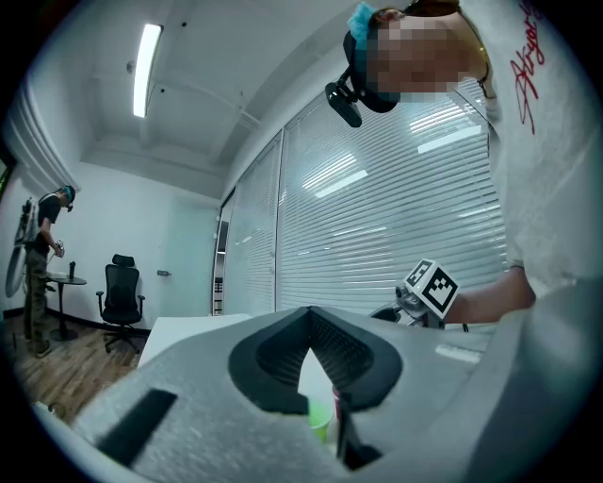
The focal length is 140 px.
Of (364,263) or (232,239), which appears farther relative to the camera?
(232,239)

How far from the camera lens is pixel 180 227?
1919mm

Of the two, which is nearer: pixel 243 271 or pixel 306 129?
pixel 306 129

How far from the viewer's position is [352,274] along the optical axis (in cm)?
50.5

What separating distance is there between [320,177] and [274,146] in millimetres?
877

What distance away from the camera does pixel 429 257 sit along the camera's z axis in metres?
0.342

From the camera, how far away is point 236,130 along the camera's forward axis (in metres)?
2.057

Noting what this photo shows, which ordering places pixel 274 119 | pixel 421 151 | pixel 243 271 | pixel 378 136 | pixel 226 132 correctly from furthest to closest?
pixel 226 132, pixel 274 119, pixel 243 271, pixel 378 136, pixel 421 151

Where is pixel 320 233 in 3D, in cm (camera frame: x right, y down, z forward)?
(6.4, -2.6, 64.7)

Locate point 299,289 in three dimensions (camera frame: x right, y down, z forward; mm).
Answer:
(-38, 245, 669)

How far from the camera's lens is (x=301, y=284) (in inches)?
26.11

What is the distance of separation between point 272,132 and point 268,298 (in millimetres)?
1632

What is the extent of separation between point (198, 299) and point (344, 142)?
2784 millimetres

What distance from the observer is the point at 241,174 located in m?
1.785

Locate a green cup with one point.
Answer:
[317,417]

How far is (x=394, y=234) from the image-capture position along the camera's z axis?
42.9cm

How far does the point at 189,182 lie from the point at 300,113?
2437 millimetres

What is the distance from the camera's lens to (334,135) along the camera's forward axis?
698 millimetres
